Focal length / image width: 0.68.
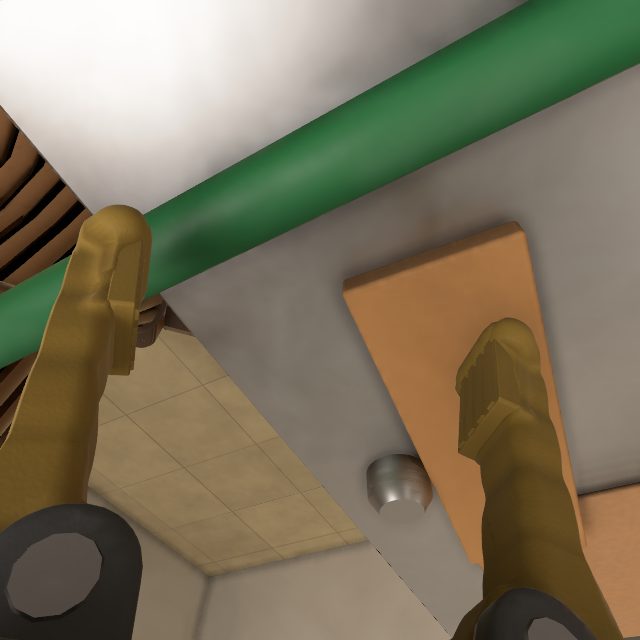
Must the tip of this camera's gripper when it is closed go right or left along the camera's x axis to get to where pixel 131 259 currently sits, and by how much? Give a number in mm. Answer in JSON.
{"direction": "left", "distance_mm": 45}

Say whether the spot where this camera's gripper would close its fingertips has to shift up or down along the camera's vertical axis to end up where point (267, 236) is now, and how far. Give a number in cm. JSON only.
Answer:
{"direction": "up", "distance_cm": 2.2}

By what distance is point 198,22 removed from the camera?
133mm

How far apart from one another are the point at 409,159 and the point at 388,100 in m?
0.017

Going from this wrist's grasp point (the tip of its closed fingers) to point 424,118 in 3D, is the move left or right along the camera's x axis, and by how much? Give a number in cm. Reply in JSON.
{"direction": "right", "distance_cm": 2.9}

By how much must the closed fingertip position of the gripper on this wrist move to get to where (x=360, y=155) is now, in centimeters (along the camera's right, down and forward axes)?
(1.2, -4.2, -1.0)

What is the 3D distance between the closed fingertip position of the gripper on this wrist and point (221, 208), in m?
0.043

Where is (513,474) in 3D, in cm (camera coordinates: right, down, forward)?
(4.1, 3.3, 9.3)

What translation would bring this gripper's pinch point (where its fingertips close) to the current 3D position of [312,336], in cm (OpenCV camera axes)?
(-0.3, 1.3, 6.5)

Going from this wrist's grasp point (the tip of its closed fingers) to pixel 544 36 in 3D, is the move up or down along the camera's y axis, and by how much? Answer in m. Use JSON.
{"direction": "up", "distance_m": 0.065}

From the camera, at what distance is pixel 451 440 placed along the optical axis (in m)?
0.217

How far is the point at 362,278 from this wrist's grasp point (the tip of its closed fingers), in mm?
45

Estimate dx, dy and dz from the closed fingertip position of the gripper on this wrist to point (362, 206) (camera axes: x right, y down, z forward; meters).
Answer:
(0.016, -0.037, 0.029)

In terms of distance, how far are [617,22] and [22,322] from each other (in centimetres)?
20.8

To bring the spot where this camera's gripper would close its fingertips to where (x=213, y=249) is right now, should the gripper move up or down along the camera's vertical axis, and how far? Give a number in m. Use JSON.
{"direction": "up", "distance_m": 0.018}

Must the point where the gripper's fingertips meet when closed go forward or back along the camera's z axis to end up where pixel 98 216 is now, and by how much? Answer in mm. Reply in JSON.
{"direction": "back", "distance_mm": 25}

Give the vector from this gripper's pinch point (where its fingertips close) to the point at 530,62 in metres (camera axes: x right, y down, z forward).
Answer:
(0.053, -0.060, -0.025)

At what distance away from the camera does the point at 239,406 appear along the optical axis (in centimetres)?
135.6

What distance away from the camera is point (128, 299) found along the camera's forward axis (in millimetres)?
93
